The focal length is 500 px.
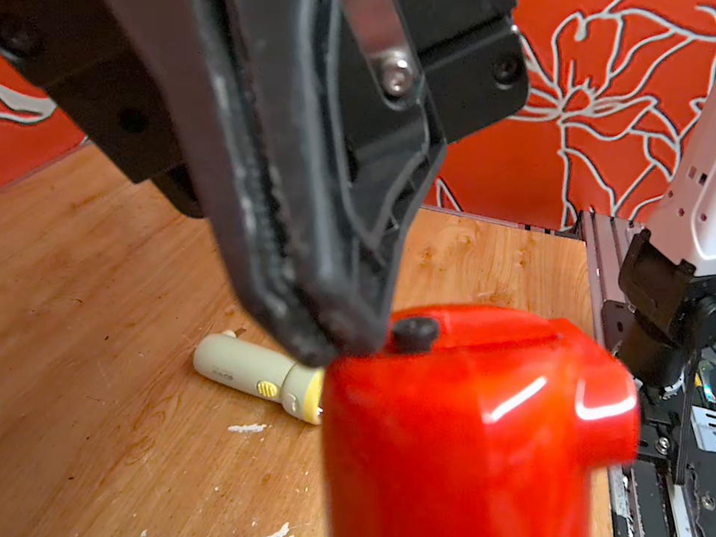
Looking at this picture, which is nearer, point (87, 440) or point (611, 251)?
point (87, 440)

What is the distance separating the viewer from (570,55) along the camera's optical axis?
0.611m

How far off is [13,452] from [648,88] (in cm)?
73.6

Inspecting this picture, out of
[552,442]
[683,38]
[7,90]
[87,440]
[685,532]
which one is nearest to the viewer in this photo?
[552,442]

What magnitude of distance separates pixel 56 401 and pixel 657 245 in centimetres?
49.4

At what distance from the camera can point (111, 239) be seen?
624mm

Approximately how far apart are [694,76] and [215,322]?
2.076 ft

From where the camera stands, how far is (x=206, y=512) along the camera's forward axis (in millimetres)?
370

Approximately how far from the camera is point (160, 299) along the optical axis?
54.4cm

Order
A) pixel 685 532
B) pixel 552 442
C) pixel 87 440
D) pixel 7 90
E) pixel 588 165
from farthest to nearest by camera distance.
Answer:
pixel 7 90, pixel 588 165, pixel 87 440, pixel 685 532, pixel 552 442

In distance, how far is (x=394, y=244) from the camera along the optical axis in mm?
84

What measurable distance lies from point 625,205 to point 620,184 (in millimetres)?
35

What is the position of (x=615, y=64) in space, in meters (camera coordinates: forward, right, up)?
(0.598, 0.335, 0.250)

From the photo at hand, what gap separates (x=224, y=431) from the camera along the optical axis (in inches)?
16.59

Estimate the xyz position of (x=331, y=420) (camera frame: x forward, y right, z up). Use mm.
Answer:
(62, -3, -17)

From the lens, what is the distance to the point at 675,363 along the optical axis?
40.6cm

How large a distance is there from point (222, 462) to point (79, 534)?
3.49 inches

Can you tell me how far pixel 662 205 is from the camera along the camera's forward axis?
36.0cm

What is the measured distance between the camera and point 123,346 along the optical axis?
49.6cm

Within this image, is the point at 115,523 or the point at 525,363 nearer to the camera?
the point at 525,363

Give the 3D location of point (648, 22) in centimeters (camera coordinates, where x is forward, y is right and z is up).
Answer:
(56.3, 36.0, 28.7)

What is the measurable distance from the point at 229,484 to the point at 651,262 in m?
0.367

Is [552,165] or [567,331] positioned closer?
[567,331]
